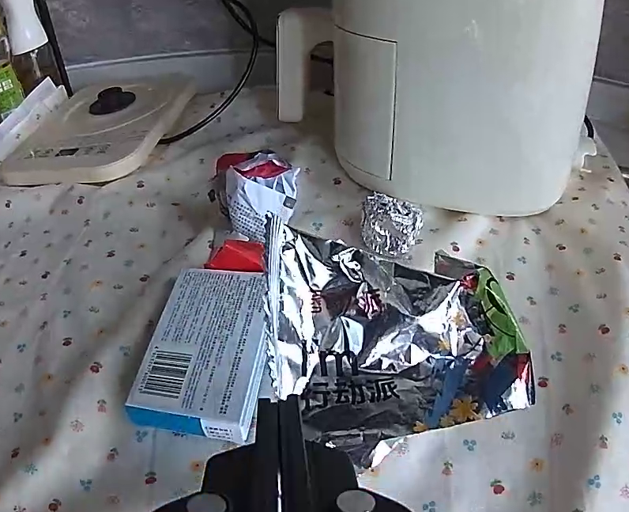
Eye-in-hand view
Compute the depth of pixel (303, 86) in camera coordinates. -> 42.6 centimeters.
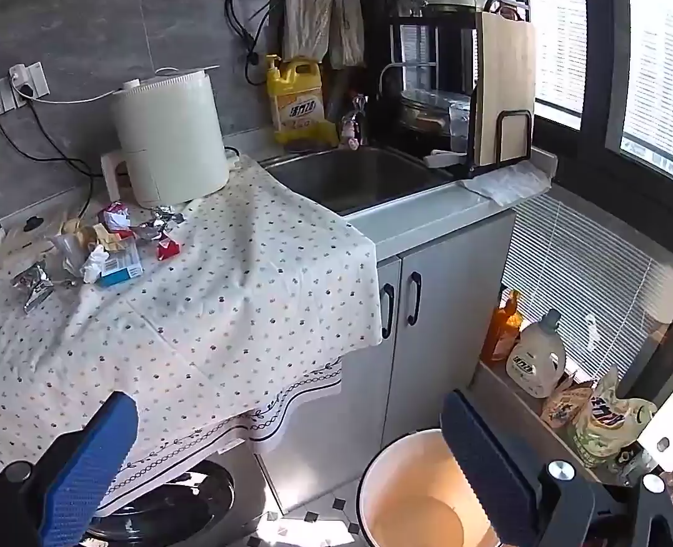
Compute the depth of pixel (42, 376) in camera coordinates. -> 37.0 centimeters.
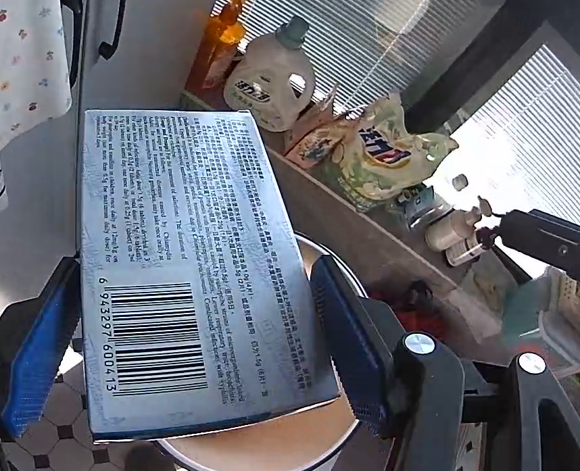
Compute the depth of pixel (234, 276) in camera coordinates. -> 10.6 centimeters.
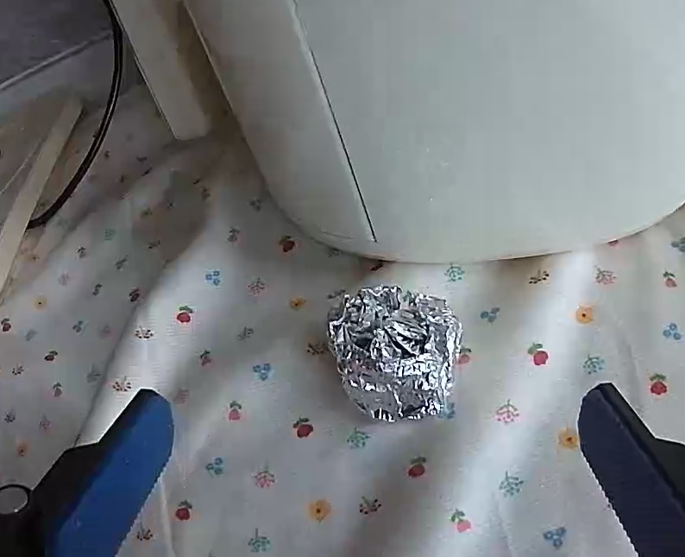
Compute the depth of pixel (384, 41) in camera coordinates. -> 12.4 centimeters.
